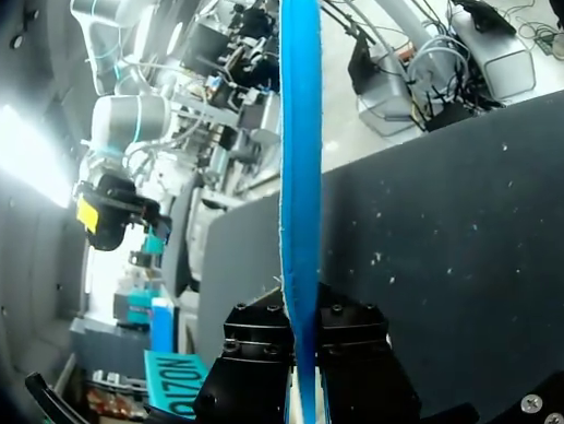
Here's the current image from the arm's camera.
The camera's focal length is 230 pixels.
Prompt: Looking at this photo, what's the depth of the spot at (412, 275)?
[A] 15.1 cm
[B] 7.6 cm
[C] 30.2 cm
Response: A

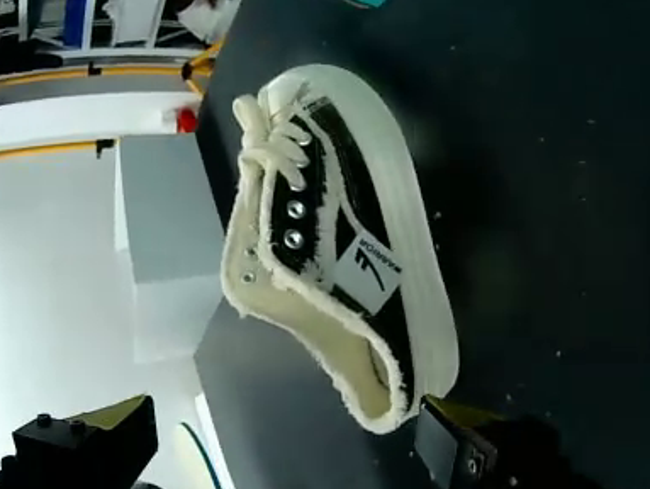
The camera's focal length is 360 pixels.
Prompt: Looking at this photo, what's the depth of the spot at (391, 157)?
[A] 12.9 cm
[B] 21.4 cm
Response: B

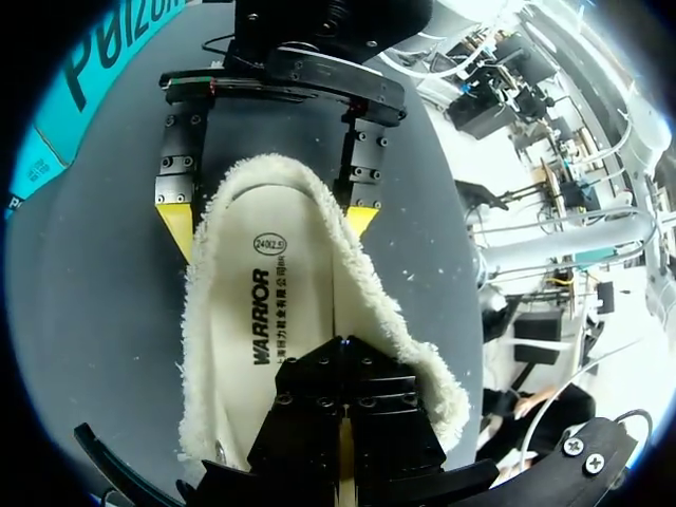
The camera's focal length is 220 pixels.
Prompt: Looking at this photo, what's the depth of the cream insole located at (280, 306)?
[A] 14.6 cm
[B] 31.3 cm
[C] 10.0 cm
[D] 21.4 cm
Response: C

